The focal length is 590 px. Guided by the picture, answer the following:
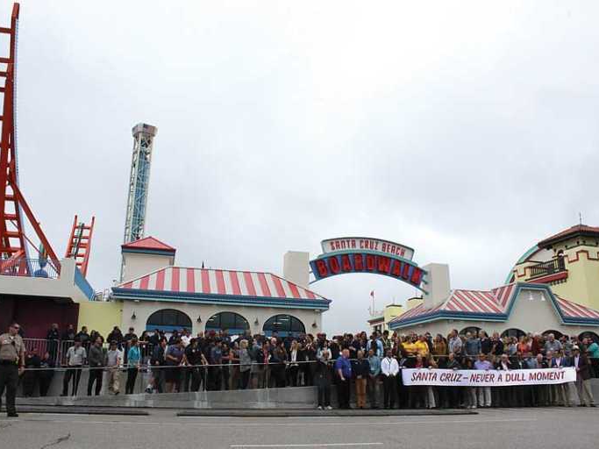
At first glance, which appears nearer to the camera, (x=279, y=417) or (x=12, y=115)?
(x=279, y=417)

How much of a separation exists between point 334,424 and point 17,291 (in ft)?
47.9

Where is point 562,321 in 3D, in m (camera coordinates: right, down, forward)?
(12.78, 4.71, 28.95)

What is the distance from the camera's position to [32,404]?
1458 centimetres

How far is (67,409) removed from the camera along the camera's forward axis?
13.5 m

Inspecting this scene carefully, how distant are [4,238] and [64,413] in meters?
19.7

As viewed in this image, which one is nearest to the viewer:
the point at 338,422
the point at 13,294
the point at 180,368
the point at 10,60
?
the point at 338,422

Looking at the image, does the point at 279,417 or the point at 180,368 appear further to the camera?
the point at 180,368

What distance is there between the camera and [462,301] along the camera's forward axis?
93.2 ft

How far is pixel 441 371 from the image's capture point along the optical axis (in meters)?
16.8

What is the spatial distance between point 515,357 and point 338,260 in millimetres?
10638

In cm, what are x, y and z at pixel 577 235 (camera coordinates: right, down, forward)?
(1780, 70, 3817)

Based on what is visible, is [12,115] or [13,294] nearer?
[13,294]

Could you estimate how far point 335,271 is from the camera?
27691 millimetres

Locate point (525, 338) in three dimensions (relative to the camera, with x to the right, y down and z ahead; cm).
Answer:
(759, 381, 1994)

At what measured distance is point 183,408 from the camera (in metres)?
15.5

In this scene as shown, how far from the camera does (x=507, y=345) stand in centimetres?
1972

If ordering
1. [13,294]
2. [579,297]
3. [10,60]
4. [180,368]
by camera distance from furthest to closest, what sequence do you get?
[579,297] > [10,60] > [13,294] > [180,368]

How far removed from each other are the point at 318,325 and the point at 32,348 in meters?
11.8

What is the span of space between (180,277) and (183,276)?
0.20 m

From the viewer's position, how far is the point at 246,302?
2448 centimetres

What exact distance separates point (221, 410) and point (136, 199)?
2054 inches

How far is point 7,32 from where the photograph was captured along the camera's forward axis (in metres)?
26.9
